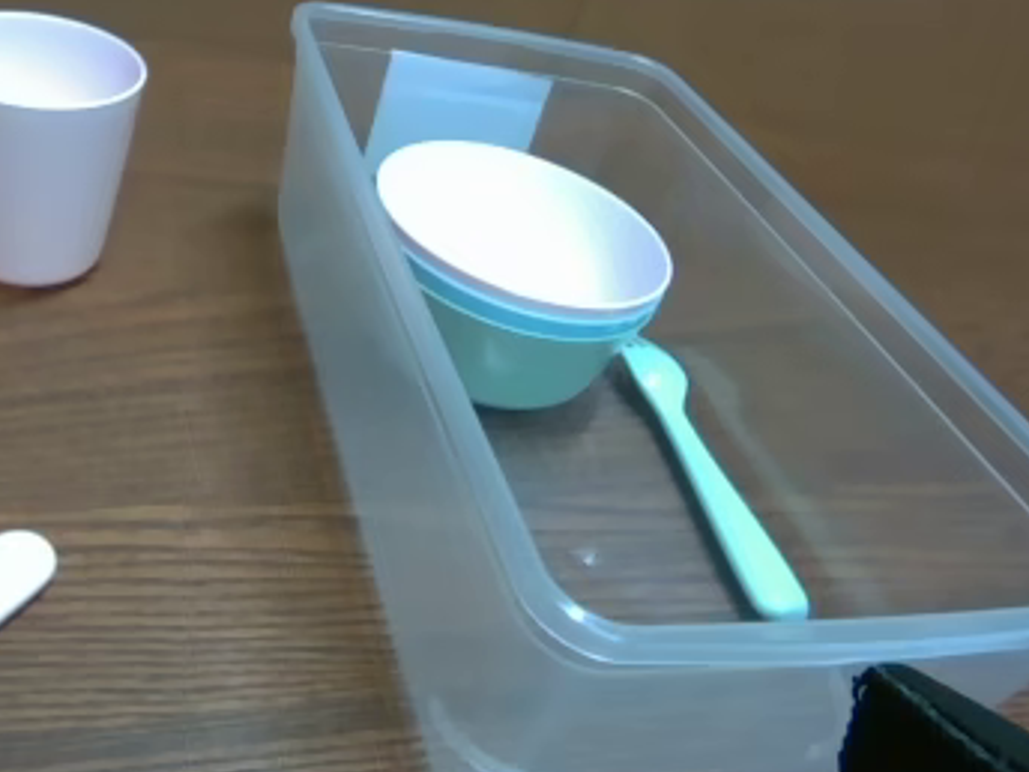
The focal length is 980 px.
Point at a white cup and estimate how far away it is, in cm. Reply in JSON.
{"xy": [31, 79], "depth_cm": 37.1}
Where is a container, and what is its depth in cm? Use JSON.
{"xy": [608, 698], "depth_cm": 19.8}
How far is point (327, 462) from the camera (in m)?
0.342
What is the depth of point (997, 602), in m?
0.278
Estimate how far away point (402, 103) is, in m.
0.438
